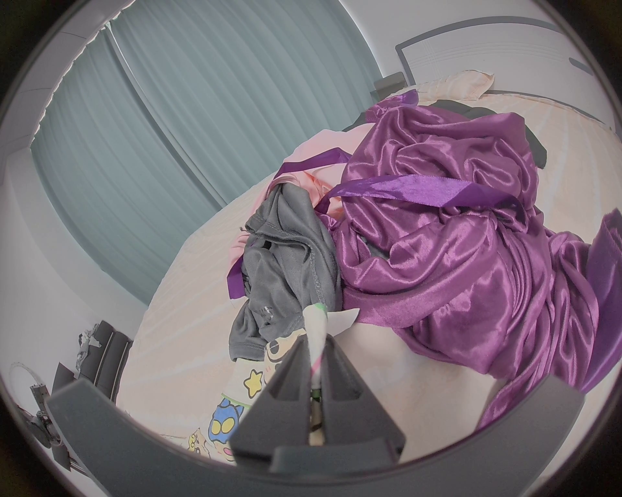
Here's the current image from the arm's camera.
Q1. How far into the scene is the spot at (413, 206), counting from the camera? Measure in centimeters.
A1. ~10.0 cm

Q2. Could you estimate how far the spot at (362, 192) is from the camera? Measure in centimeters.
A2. ~11.4 cm

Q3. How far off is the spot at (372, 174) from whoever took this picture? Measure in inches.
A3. ~4.6 in

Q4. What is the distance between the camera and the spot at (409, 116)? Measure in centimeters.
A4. ~10.1 cm

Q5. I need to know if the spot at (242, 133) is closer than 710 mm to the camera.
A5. no

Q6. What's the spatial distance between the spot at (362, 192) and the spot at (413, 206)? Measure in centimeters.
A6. ~3.7 cm

